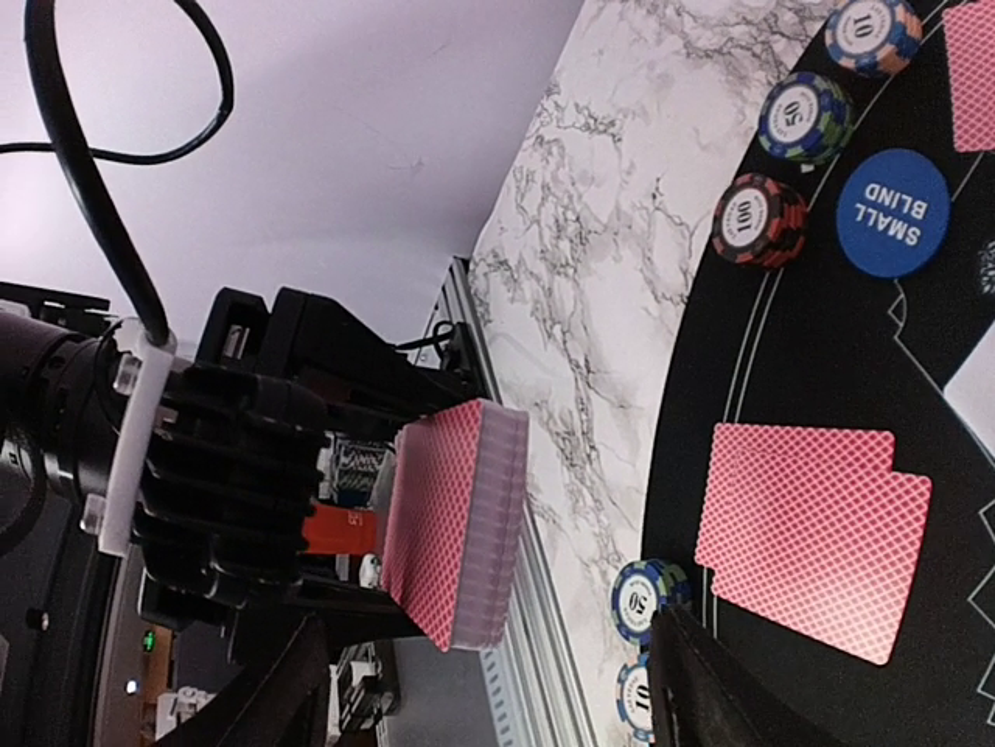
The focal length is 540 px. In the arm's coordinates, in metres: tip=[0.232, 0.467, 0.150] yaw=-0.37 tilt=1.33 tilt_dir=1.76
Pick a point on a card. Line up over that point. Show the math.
Card: at (820, 561)
Where the gripper would land: (848, 597)
Offset right in the image ~ -0.009 m
Offset up in the image ~ 0.016 m
Image right, in the arm's axes = (cos(yaw), sin(yaw)) = (cos(-0.37), sin(-0.37)) = (0.932, -0.362)
Image up, in the arm's axes = (-sin(yaw), cos(yaw)) = (0.362, 0.932)
Move = offset right * image right + offset up * image up = -0.009 * (0.932, -0.362) + 0.016 * (0.362, 0.932) = (-0.003, 0.018) m
Goal = tip + move = (0.232, 0.467) + (-0.003, 0.018) = (0.229, 0.485) m
Distance to move = sqrt((-0.003)**2 + 0.018**2) = 0.018 m
Lined up before the move (within 0.02 m)? 0.018 < 0.02, so yes
